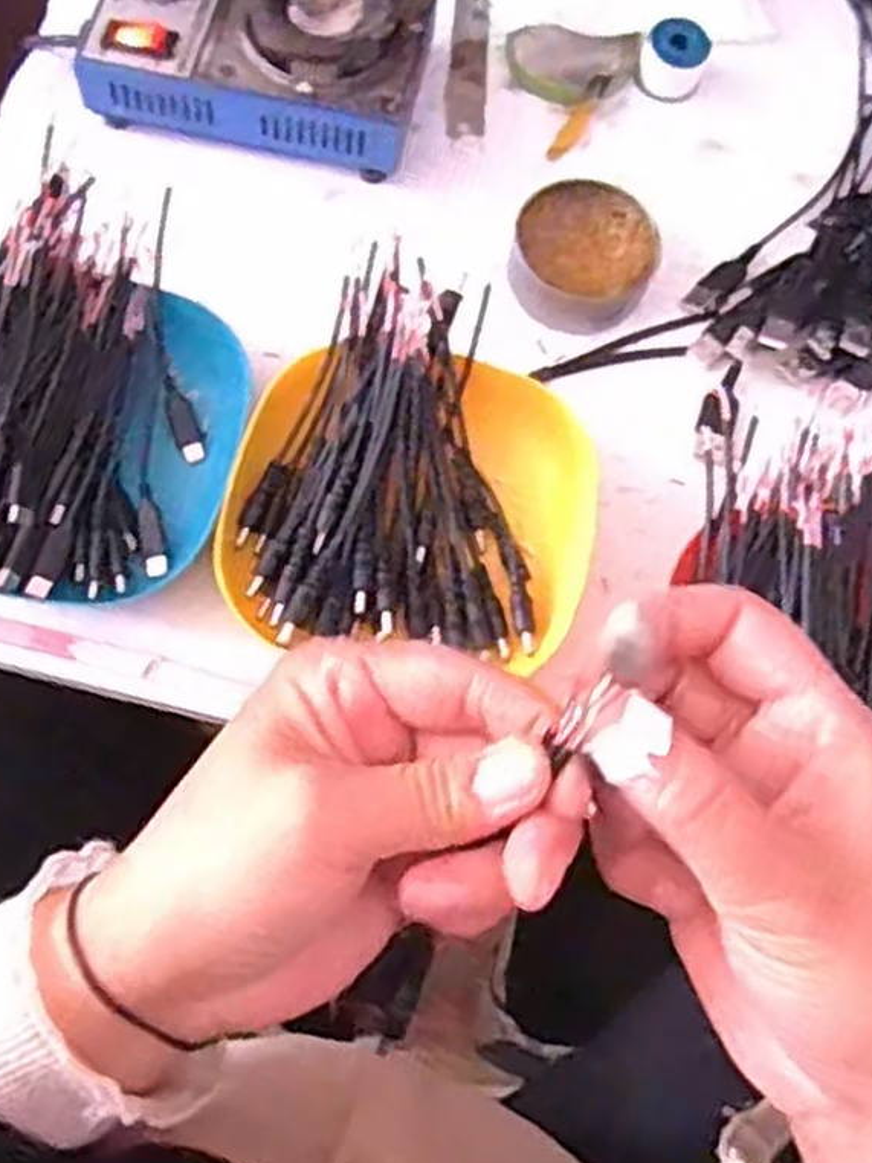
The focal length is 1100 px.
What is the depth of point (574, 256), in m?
0.479
